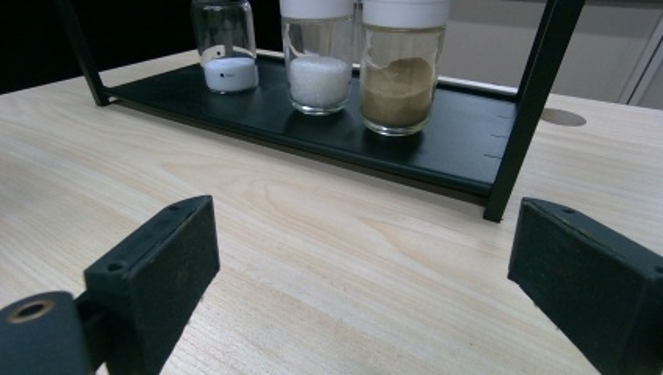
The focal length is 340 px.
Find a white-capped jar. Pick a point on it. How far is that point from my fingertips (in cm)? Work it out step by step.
Where the fingertips would meet: pixel (357, 207), depth ≈ 11.2 cm
White-capped jar: pixel (316, 19), depth ≈ 25.8 cm
Forward = object depth - fingertip depth = 25.8 - 11.2 = 14.6 cm
Right of the fingertips ≈ -2.0 cm
Down from the fingertips ≈ -13.5 cm
Distance = √(forward² + right² + down²) = √(14.6² + (-2.0)² + (-13.5)²) = 20.0 cm
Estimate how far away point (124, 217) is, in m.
0.202
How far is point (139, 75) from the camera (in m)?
0.441
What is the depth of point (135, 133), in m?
0.298
